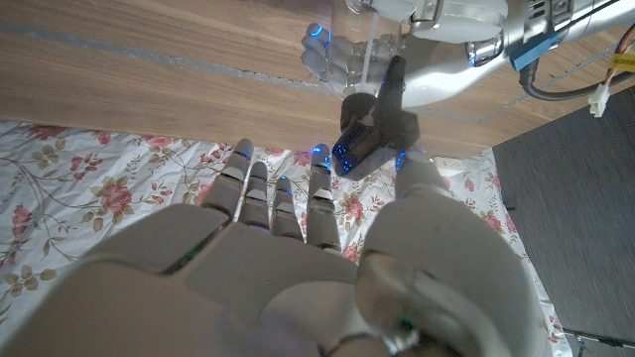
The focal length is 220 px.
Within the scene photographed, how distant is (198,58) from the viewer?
1.131ft

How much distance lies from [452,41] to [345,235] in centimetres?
51.2

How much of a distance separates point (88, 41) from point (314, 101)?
34.5cm

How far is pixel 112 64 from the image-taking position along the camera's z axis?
34.4 centimetres

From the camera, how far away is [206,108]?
0.456 m

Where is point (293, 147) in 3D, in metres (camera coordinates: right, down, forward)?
(-0.082, -0.105, 0.644)

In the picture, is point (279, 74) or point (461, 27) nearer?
point (461, 27)

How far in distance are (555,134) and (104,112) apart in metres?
2.244

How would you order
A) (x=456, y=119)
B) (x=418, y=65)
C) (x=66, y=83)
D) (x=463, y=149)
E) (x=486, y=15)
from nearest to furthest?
(x=486, y=15)
(x=418, y=65)
(x=66, y=83)
(x=456, y=119)
(x=463, y=149)

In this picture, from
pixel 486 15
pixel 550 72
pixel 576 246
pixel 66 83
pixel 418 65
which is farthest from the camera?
pixel 576 246

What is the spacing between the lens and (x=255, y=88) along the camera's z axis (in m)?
0.415

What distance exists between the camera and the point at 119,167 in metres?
0.505

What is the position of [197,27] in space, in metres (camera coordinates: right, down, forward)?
(-0.167, -0.199, 0.300)

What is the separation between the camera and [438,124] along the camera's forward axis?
1.940ft

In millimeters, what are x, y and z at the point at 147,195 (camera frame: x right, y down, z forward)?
(-399, 20, 509)

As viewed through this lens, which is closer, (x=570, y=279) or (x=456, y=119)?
(x=456, y=119)

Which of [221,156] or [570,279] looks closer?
[221,156]

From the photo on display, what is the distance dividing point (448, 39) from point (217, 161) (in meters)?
0.556

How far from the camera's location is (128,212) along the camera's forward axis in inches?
19.24

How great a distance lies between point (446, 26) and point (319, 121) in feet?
1.273

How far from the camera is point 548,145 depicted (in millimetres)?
1500

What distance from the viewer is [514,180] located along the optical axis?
5.453ft

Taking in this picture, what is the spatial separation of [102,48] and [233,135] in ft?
0.882
